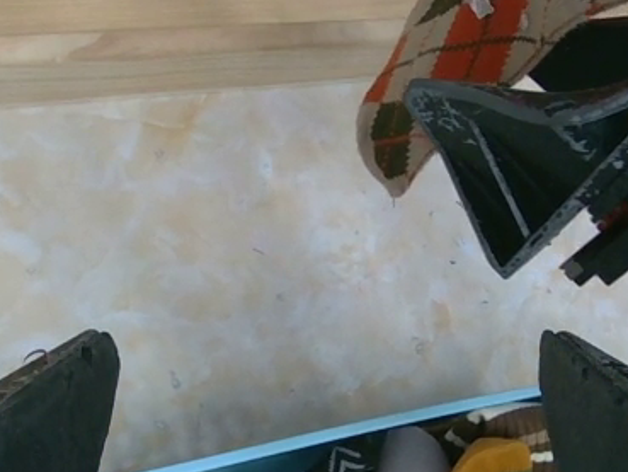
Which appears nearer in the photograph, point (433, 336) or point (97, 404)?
point (97, 404)

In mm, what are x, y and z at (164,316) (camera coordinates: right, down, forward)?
(-85, 46, 419)

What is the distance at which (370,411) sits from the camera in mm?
443

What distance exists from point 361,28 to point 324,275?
0.152 m

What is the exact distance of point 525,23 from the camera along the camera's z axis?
0.253 metres

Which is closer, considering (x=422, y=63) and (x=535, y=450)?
(x=422, y=63)

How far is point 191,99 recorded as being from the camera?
459 mm

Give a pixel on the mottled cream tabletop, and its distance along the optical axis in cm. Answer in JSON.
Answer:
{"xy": [102, 256], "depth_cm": 41.6}

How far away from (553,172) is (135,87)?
281 millimetres

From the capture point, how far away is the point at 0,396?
10.6 centimetres

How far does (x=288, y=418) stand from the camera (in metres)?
0.426

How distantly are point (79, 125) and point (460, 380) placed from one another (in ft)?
0.923

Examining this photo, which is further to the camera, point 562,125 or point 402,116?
point 402,116

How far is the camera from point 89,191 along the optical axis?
0.423 metres

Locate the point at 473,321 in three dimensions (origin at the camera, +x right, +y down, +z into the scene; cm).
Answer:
(10.6, 5.6, 48.3)

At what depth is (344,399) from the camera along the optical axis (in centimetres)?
44.0

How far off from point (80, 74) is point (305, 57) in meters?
0.131

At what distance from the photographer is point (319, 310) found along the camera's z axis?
1.475 feet
